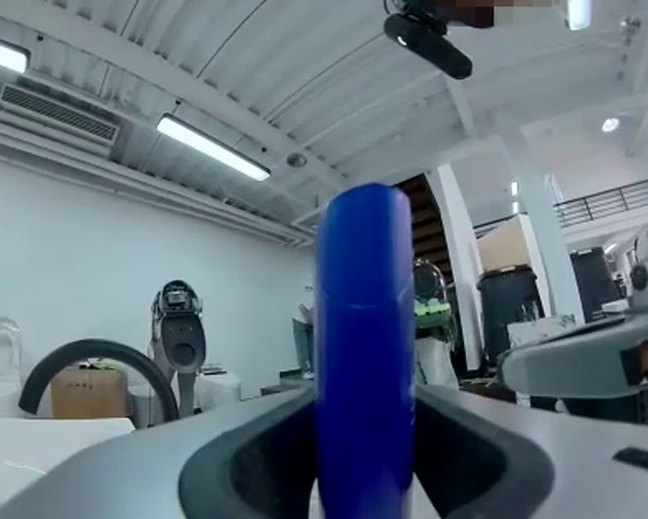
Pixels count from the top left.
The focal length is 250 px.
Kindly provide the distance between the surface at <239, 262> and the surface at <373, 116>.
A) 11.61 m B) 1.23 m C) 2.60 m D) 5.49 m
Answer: C)
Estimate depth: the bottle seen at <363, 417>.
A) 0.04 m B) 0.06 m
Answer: B)
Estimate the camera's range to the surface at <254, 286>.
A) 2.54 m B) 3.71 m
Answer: B)
